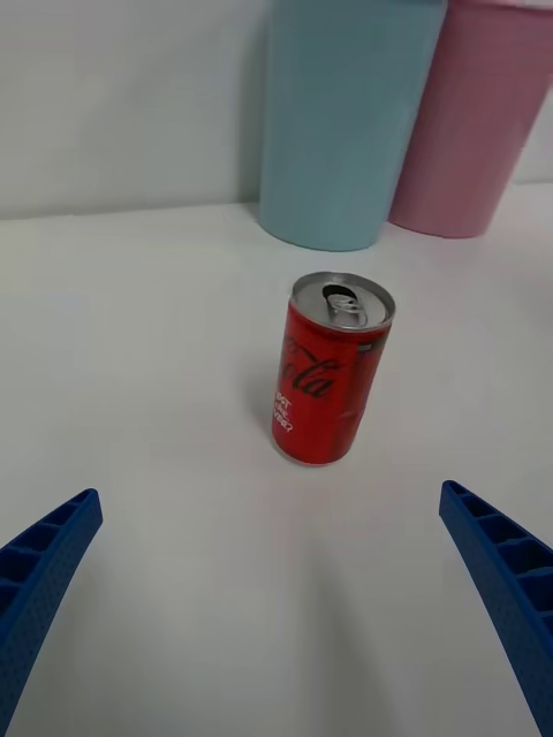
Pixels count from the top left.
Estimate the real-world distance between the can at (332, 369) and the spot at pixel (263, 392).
4 inches

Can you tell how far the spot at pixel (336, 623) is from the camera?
8 inches

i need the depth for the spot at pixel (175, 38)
17 inches

